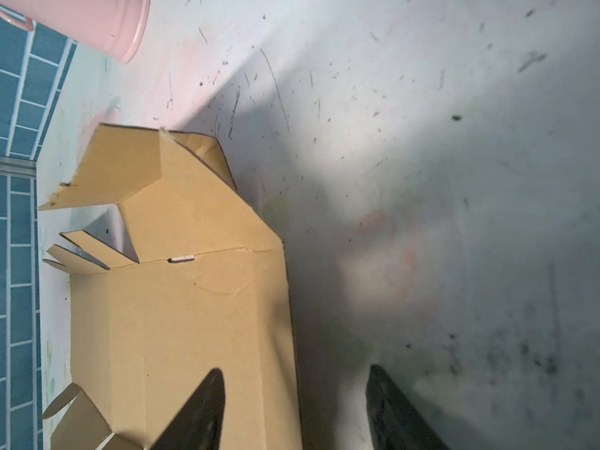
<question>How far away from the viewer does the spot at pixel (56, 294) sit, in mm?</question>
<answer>455 millimeters</answer>
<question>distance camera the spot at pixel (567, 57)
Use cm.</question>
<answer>7.2 centimeters</answer>
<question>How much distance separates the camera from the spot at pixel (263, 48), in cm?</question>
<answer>14.1 centimeters</answer>
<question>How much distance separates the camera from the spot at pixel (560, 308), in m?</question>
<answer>0.069 meters</answer>
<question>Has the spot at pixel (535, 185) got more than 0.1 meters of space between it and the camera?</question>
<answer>nope</answer>
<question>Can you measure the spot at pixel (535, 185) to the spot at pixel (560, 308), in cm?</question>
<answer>3.1 centimeters</answer>
